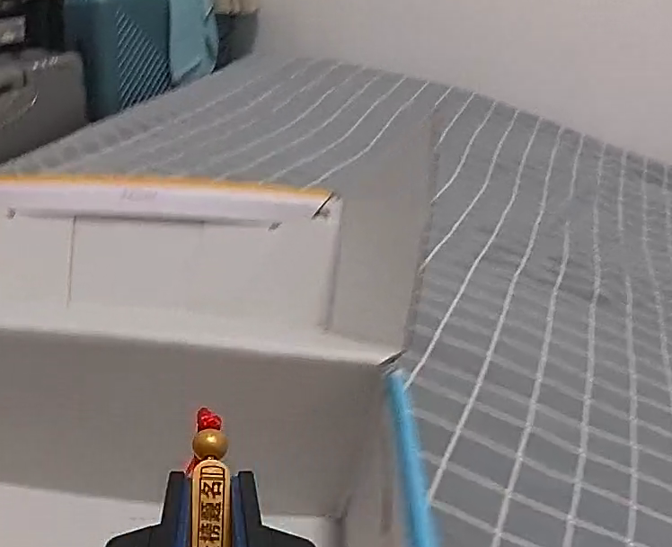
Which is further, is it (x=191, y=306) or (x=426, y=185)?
(x=191, y=306)

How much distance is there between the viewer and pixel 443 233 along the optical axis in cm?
68.2

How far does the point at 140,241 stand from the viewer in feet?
1.442

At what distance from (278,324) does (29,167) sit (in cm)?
46.5

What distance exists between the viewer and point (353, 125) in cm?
96.0

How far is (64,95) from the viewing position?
84.7cm

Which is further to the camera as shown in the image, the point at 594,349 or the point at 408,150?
the point at 594,349

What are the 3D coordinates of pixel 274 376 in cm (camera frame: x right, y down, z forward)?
(-2.6, 4.4, 23.6)

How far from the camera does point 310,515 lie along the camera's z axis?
11.35 inches

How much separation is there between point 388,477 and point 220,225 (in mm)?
295

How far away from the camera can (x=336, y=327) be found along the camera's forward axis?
426 millimetres

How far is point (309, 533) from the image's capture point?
280 millimetres

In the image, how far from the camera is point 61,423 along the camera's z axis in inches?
9.53

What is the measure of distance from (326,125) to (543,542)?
78.2 centimetres

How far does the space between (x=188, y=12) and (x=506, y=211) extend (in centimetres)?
75.5

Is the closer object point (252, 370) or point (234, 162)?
point (252, 370)

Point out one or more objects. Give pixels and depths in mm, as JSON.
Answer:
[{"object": "box", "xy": [67, 362], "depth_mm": 224}, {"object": "grey checked bed", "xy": [605, 327], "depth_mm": 558}, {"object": "gold bar", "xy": [208, 534], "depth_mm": 96}]

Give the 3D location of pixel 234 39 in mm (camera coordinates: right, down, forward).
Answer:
(-227, -592, 1286)
